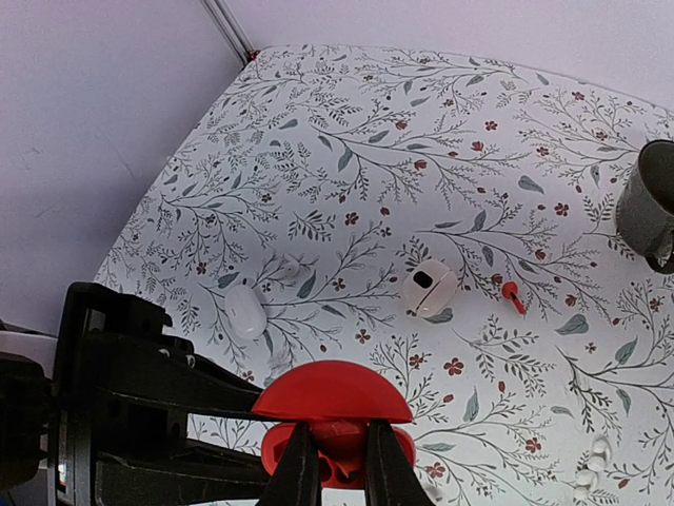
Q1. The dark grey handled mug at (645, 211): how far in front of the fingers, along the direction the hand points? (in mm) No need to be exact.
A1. Approximately 164 millimeters.

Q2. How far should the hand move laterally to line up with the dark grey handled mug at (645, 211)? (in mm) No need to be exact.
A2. Right by 270 millimeters.

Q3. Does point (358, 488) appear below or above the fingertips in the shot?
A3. Below.

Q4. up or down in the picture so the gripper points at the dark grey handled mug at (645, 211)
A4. Up.

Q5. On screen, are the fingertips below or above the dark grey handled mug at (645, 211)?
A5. Below.

